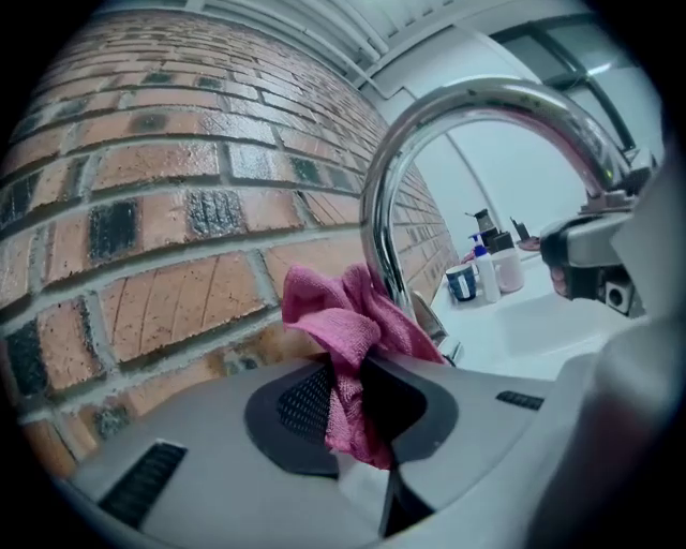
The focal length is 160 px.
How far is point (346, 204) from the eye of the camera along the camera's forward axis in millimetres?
233

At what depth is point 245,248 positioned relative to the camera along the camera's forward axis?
0.115m

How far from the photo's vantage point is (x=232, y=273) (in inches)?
4.06

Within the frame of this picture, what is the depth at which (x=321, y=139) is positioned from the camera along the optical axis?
0.792ft

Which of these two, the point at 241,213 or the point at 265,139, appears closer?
the point at 241,213

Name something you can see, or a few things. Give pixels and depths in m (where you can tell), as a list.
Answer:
- faucet [473,107]
- cloth [344,322]: 0.095 m

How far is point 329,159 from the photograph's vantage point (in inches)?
9.45

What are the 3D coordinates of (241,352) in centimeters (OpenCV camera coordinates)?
(-7.1, 5.5, 9.3)

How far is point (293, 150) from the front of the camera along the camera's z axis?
18.4cm

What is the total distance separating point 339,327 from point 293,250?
88 mm

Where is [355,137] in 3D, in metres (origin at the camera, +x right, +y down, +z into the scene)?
(0.028, -0.372, 0.370)

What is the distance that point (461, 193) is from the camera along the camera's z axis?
3.438 feet

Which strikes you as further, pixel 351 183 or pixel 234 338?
pixel 351 183

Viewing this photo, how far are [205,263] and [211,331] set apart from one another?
0.047 m

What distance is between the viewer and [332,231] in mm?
193

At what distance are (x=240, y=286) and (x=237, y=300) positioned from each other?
1.1cm

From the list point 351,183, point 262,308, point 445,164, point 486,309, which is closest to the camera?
point 262,308

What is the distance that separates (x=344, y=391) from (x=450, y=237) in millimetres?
1437
